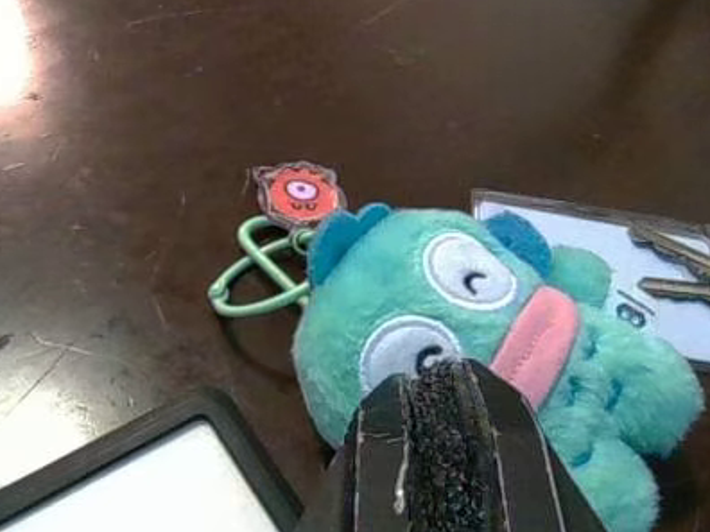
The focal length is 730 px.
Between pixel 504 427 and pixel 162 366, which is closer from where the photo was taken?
pixel 504 427

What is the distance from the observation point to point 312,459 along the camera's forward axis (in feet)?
0.567

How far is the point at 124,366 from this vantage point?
183mm

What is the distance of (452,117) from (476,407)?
197 millimetres

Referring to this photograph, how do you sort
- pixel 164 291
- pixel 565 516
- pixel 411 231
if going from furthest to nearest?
pixel 164 291, pixel 411 231, pixel 565 516

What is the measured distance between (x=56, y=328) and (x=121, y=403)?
0.092 ft

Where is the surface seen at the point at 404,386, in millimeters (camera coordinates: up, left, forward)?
(-15, -6, 91)

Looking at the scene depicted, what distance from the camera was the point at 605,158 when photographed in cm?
26.6

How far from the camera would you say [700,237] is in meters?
0.246

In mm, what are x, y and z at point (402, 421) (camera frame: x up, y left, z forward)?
(-18, -5, 85)

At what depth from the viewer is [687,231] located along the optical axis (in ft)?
0.809

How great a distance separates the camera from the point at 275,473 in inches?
6.44

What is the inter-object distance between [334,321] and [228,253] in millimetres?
69

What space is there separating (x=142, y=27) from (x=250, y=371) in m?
0.149

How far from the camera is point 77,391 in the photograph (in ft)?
0.577

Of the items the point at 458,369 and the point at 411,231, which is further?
the point at 411,231

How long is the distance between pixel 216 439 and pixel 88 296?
5.7cm

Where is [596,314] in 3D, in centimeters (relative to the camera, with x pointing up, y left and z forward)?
(-1.1, -5.5, 16.7)

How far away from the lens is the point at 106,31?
0.265 metres

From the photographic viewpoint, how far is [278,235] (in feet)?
0.723

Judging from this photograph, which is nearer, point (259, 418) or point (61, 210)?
point (259, 418)

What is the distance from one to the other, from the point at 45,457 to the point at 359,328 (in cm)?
8.0

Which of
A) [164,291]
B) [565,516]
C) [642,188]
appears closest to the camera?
[565,516]
